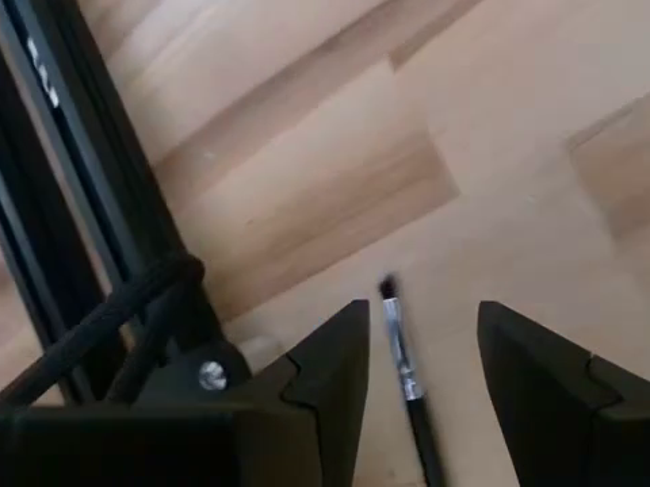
[request] Which is the closer one to the gripper tips, the black frame rail @ (115, 194) or the lone thin dark paintbrush @ (404, 365)?
A) the lone thin dark paintbrush
B) the black frame rail
[reply] A
